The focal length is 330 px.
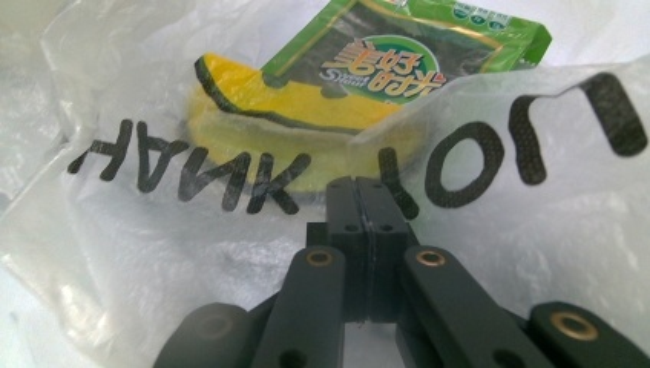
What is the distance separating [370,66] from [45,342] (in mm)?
177

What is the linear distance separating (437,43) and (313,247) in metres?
0.14

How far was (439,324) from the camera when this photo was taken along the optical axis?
5.5cm

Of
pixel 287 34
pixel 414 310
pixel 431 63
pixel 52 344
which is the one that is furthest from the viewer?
pixel 287 34

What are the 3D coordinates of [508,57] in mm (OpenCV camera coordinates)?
(86, -59, 156)

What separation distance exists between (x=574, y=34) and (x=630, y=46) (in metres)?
0.03

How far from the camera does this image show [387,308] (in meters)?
0.08

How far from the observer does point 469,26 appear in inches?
6.57

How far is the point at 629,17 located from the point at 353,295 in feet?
0.78

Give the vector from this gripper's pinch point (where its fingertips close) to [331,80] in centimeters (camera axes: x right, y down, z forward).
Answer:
(-0.5, -5.8, 5.3)

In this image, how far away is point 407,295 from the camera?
0.07 m

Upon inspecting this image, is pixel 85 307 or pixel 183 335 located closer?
pixel 183 335

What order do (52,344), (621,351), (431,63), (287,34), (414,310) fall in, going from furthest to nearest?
1. (287,34)
2. (431,63)
3. (52,344)
4. (414,310)
5. (621,351)

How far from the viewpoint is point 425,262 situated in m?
0.07

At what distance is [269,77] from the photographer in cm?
17.0

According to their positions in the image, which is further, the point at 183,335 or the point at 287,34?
the point at 287,34

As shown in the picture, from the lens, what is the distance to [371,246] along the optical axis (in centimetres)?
7.7

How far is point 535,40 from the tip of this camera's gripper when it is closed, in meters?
0.13

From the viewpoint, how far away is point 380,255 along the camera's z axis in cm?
7.6

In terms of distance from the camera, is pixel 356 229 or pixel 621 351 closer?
pixel 621 351

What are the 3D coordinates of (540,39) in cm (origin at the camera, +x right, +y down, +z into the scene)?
(10.5, -7.0, 16.0)

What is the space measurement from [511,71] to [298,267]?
5.45 inches

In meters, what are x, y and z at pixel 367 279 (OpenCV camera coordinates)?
(0.010, 0.023, 0.078)

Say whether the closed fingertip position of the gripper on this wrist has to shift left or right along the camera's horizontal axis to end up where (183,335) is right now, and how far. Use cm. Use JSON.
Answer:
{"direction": "left", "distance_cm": 3.2}

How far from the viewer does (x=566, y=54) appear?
0.601ft

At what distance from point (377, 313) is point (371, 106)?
0.10 metres

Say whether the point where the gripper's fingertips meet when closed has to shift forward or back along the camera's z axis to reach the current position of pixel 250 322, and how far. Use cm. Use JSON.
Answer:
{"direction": "back", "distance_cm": 5.6}
